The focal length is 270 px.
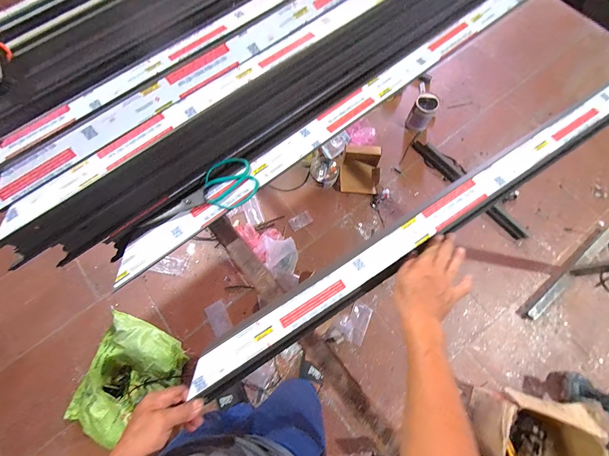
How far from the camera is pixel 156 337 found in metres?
1.18

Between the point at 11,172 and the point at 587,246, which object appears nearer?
the point at 11,172

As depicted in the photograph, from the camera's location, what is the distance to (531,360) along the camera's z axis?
1.20 m

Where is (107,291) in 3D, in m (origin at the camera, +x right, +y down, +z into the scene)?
(-0.930, 0.301, 1.298)

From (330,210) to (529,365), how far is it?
1115 millimetres

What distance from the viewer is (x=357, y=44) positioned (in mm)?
564

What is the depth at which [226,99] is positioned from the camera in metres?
0.47

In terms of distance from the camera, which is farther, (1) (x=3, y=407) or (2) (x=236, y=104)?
(1) (x=3, y=407)

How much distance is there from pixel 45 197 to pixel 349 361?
1.20m

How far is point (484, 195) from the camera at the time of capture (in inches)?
19.44

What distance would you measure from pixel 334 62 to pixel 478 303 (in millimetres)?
1255

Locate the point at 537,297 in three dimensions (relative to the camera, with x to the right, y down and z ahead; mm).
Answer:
(1074, 321, 1265)

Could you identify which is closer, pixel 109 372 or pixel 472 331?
pixel 109 372

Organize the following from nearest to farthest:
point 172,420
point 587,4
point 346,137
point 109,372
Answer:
1. point 172,420
2. point 587,4
3. point 109,372
4. point 346,137

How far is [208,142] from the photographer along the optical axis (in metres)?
0.49

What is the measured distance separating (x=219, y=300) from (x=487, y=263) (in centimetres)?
130.2

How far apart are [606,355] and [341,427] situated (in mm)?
1198

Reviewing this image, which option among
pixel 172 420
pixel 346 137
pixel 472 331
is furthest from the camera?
pixel 346 137

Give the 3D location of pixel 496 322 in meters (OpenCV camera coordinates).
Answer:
(0.876, 0.429, 1.253)

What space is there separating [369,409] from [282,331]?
7.33 inches

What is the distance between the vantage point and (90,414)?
3.496 ft

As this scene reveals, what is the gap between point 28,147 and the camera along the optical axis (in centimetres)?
42.4

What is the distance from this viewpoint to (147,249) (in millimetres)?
470
